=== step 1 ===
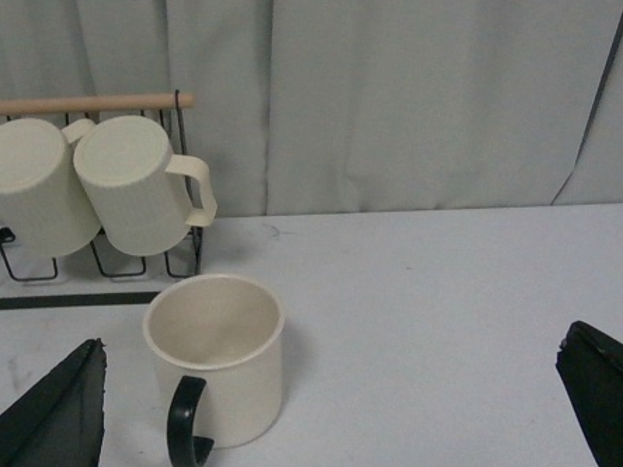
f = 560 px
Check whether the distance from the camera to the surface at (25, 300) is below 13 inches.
No
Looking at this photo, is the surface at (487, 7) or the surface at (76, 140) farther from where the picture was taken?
The surface at (487, 7)
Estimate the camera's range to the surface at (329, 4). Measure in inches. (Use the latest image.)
Around 19 inches
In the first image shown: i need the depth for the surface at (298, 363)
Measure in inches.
Around 18 inches
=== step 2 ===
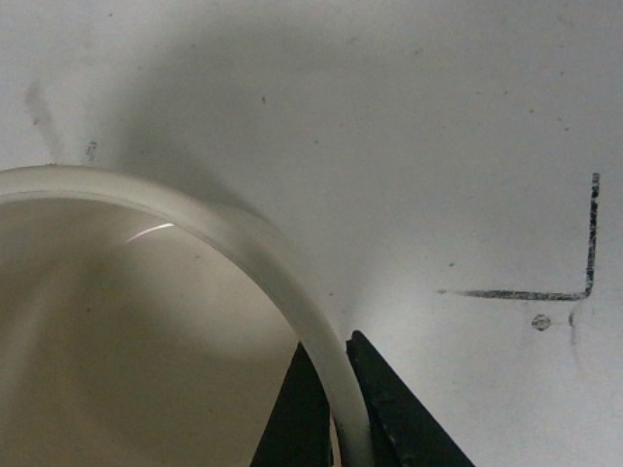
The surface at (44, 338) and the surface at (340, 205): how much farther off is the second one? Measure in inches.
Around 1 inch
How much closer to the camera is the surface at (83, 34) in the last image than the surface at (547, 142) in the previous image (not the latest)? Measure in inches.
17 inches
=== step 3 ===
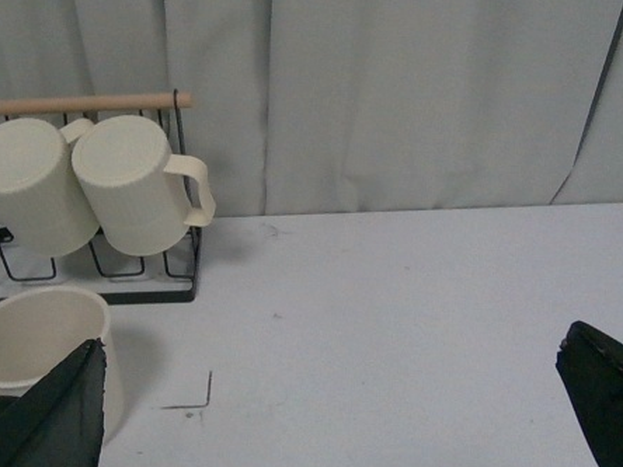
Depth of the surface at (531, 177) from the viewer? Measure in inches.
Around 25 inches
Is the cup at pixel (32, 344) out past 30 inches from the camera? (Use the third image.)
No
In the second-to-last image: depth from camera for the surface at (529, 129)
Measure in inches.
Around 6 inches
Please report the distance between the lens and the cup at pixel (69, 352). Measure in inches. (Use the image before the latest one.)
Around 6 inches
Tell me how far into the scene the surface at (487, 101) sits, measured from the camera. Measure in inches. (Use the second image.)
Around 6 inches
